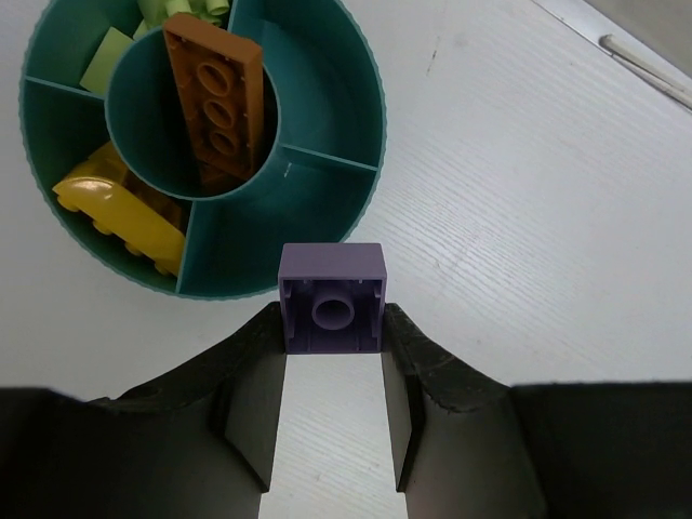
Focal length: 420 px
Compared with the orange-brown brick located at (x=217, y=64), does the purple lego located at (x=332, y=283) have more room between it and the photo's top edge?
yes

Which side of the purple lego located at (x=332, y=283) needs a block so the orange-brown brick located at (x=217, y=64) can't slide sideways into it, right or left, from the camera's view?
left

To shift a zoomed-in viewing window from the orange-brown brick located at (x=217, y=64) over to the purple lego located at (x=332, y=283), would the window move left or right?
right

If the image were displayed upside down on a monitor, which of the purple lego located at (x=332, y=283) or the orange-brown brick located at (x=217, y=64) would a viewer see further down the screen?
the orange-brown brick

